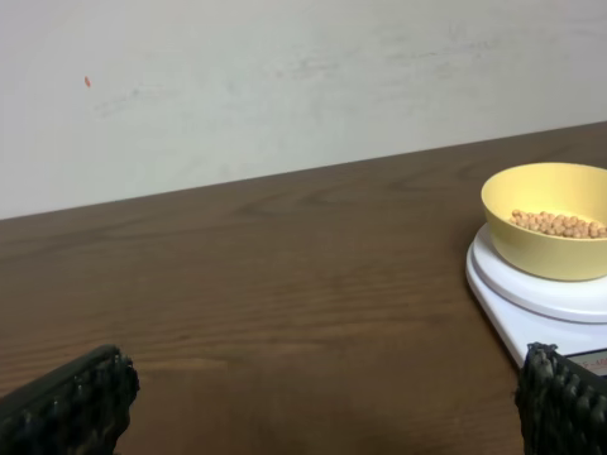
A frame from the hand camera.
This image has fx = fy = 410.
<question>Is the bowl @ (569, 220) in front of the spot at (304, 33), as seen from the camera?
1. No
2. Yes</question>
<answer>2. Yes</answer>
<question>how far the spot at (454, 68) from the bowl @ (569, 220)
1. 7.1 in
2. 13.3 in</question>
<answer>2. 13.3 in</answer>
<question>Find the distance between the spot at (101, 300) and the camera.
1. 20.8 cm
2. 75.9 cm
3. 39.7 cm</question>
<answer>3. 39.7 cm</answer>
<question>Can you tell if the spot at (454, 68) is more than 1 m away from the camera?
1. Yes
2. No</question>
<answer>2. No</answer>
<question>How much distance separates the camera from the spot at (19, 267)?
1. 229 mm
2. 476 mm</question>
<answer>2. 476 mm</answer>
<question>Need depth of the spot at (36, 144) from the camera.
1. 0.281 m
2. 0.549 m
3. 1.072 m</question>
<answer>2. 0.549 m</answer>
